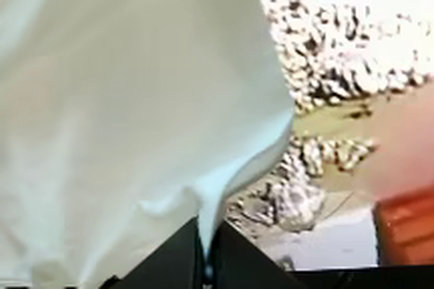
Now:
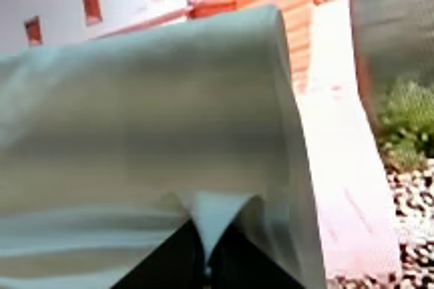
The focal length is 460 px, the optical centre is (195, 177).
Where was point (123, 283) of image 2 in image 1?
on the gripper
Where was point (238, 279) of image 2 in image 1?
on the gripper
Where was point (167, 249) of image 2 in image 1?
on the gripper
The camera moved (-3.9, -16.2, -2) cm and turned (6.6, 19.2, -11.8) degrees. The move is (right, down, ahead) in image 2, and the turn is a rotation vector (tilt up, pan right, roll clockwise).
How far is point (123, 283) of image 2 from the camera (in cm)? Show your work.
Match in image 1: it moves with the camera, so can't triangulate
Depth by eye ≈ 11.1 cm
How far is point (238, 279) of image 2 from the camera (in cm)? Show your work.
Match in image 1: it moves with the camera, so can't triangulate
Depth by eye ≈ 11.6 cm
